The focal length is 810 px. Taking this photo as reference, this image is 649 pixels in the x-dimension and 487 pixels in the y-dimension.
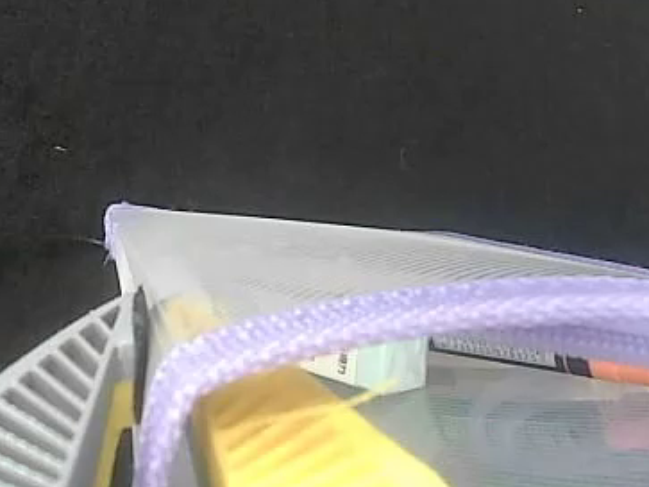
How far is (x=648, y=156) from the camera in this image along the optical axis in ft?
1.181

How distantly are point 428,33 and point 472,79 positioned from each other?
2.7 centimetres

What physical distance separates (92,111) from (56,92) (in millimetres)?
15

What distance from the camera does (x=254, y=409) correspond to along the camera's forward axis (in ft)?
0.364

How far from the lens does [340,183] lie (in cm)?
31.2

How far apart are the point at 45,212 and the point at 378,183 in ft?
0.413

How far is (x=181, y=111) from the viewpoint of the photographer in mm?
299

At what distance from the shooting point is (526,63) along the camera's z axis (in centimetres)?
35.3

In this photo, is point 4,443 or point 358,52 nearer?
point 4,443

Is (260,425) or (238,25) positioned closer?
(260,425)

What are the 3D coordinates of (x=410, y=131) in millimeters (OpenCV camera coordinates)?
(35, -45, 328)

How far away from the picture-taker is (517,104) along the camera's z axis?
34.7 cm

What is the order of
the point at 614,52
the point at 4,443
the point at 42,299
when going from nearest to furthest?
the point at 4,443
the point at 42,299
the point at 614,52

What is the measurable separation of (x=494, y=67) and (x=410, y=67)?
3.9 centimetres

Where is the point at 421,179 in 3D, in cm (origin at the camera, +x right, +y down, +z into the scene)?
(3.8, -2.5, 32.4)

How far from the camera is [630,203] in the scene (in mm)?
352

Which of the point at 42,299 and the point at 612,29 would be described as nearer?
the point at 42,299

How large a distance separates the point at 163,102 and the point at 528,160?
0.500 ft

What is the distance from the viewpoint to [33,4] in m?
0.294

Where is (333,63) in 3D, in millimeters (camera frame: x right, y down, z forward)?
(4, -73, 324)

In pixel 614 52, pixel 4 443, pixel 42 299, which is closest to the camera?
pixel 4 443

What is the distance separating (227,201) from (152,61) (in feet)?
0.203

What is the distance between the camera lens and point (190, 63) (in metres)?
0.305
